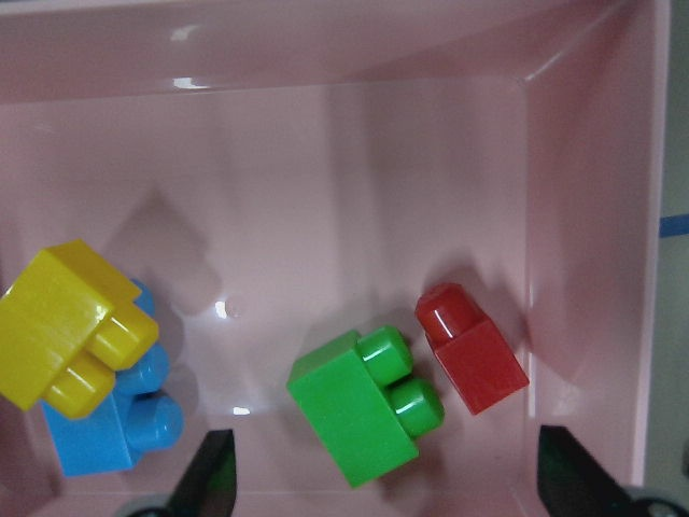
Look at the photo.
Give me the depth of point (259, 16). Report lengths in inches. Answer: Around 6.3 inches.
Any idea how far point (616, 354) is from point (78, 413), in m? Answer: They're about 0.209 meters apart.
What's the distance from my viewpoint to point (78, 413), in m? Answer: Its depth is about 0.203 meters.
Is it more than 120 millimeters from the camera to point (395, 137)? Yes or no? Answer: yes
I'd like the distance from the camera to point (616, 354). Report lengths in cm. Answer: Estimated at 17.3 centimeters.
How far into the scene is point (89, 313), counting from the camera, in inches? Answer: 7.6 inches.
